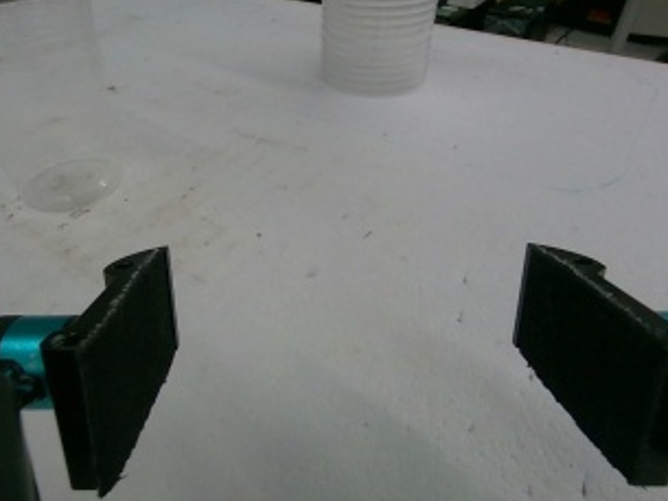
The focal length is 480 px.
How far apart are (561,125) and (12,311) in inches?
10.99

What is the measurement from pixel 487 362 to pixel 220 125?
194 millimetres

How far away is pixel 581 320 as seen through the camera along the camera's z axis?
8.6 cm

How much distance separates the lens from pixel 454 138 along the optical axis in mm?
259

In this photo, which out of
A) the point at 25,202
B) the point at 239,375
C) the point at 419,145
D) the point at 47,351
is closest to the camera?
the point at 47,351

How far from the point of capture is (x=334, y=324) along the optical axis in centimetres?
15.9

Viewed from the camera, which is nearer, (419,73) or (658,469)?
(658,469)

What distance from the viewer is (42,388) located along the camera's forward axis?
0.065 metres

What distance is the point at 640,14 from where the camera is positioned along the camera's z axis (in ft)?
4.958

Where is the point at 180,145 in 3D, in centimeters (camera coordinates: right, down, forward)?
(-8.2, -5.6, 25.0)

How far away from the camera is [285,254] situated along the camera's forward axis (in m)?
0.185

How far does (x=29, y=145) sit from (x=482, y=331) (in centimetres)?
18.7

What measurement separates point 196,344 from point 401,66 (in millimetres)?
217

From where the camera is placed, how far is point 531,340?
0.333ft

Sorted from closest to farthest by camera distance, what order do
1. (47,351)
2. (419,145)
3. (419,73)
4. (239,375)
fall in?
1. (47,351)
2. (239,375)
3. (419,145)
4. (419,73)

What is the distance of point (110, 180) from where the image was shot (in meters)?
0.216

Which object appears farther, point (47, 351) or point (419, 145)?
point (419, 145)

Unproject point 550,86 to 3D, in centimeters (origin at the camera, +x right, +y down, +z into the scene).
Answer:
(13.7, -10.5, 31.4)

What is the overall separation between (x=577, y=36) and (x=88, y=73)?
8.374 feet

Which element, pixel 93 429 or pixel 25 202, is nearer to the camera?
pixel 93 429

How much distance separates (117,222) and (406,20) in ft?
0.639

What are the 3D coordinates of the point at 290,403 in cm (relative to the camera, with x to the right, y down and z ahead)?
(-1.3, 4.4, 13.7)

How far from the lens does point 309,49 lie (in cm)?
36.6
